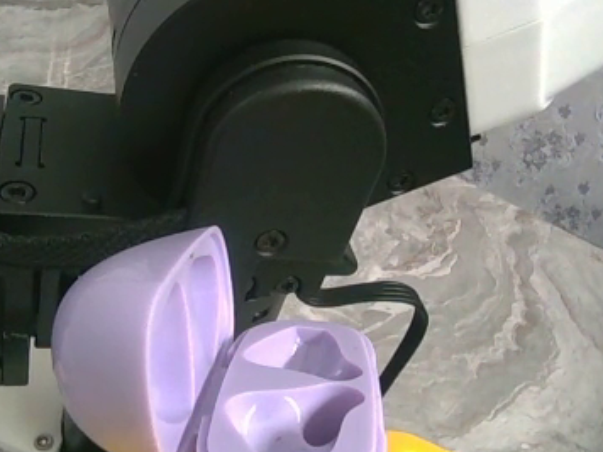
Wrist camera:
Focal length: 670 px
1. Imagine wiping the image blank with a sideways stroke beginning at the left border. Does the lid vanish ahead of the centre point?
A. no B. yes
B. yes
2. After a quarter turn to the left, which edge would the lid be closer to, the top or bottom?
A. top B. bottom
B. bottom
